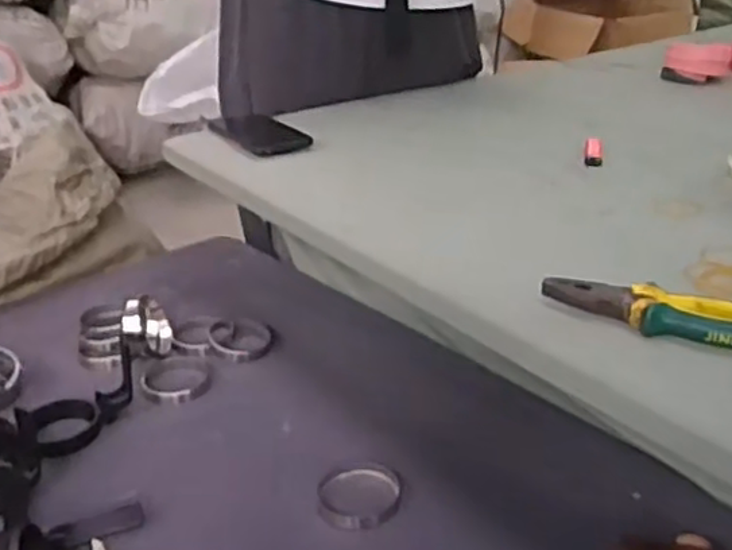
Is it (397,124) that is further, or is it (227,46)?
(227,46)

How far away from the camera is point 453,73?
1.223 metres

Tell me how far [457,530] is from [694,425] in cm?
22.8

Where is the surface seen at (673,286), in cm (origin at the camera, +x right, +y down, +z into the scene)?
(24.8, 0.9, 66.0)

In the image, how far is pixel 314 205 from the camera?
830 millimetres

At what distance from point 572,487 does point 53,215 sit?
0.764 m

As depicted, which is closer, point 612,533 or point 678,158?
point 612,533

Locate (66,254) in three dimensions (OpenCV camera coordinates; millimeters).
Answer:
(-385, -27, 1087)

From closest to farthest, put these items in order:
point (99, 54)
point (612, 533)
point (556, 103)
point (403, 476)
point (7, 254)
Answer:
1. point (612, 533)
2. point (403, 476)
3. point (7, 254)
4. point (556, 103)
5. point (99, 54)

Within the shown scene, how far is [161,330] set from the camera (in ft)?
3.124

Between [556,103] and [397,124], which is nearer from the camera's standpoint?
[397,124]

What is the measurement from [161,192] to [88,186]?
4.677ft

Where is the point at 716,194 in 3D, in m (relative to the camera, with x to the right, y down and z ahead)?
(0.353, -0.081, 0.821)

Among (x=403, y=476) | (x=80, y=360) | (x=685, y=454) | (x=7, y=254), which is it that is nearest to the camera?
(x=685, y=454)

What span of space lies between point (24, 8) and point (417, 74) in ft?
5.946

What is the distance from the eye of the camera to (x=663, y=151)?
0.966 m

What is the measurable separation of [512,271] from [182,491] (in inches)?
13.80

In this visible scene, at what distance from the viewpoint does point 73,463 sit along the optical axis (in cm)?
77.4

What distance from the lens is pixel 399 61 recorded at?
3.708 feet

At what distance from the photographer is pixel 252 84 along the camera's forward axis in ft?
3.704

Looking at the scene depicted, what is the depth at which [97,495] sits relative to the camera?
0.736m

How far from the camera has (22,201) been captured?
1111mm

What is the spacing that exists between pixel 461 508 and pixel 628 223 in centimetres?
30.1
